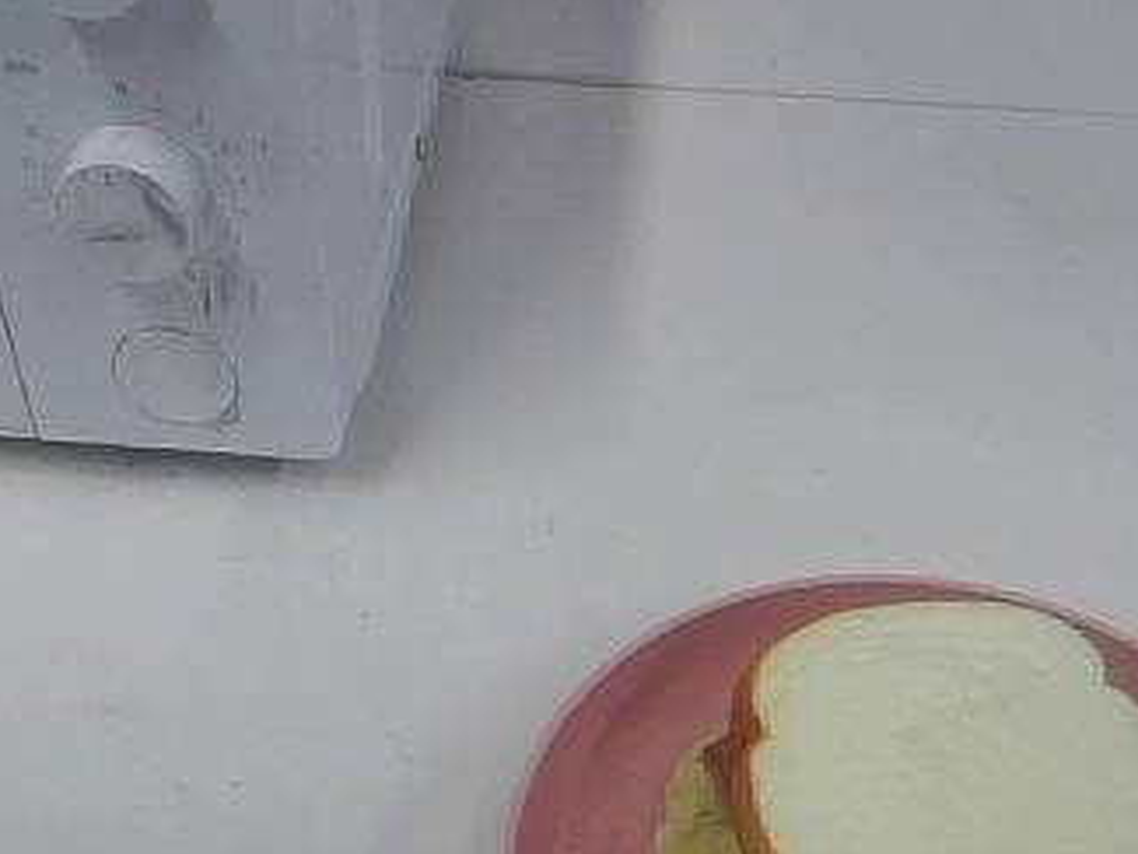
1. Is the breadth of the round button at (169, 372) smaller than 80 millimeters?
Yes
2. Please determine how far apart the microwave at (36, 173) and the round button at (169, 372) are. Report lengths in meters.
0.068 meters
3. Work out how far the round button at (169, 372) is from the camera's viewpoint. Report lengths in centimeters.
50.4 centimeters
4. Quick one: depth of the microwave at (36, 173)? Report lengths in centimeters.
45.6 centimeters
